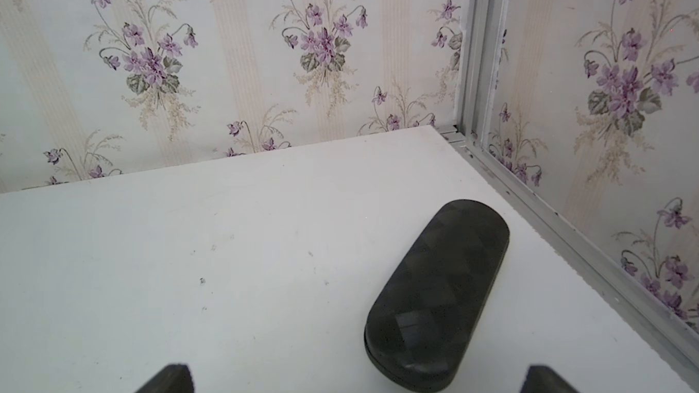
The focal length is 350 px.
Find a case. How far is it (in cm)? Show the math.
Location: (438, 296)
Edge pixels: (393, 273), (482, 312)
Apparent span = √((482 - 393)² + (312 - 273)²) = 97 px
Real span ≈ 6.3 cm
Depth = focal length × real span / apparent span = 350 × 6.3 / 97 = 22.7 cm
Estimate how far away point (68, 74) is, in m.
0.420
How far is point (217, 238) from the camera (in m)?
0.330
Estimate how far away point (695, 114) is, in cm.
26.6
